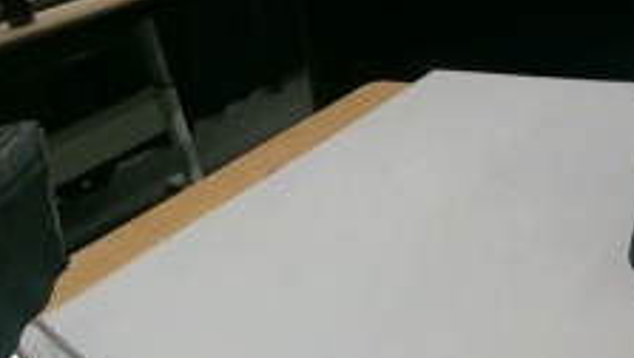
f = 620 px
**Question:** whats closer to the camera the spot at (152,197) or the spot at (598,157)
**Answer:** The spot at (598,157)

**Question:** Distance of the spot at (510,254) from the lens in feet?
**Answer:** About 1.3 feet

**Question:** Depth check: is the spot at (410,12) in front of the spot at (223,152) from the camera's point of view? Write 1 for yes and 0 for no.
**Answer:** 1

**Question:** The spot at (461,197) is how far from the camera in feet?
**Answer:** About 1.6 feet

